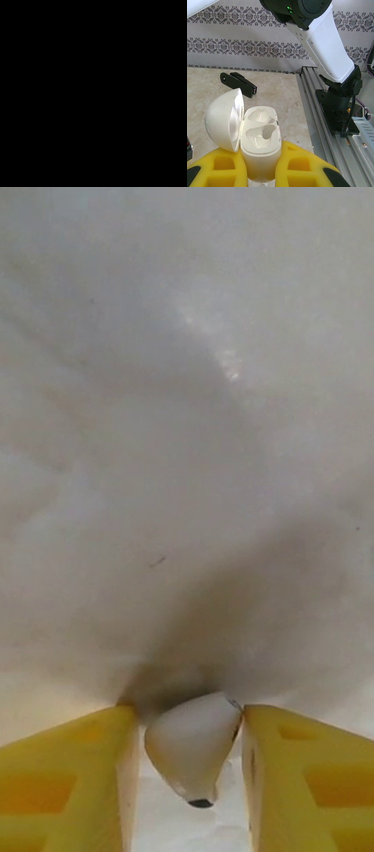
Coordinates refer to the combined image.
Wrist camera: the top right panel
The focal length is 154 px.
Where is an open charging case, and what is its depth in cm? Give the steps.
Pixel: (261, 134)
Edge pixels: (217, 98), (277, 159)
Span in the image = √((277 − 217)² + (159 − 98)²) = 86 px
Real span ≈ 4.2 cm
Depth = focal length × real span ÷ span in the image = 154 × 4.2 ÷ 86 = 7.5 cm
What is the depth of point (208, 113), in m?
0.073
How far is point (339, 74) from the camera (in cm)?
33.2
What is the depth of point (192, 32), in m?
0.679
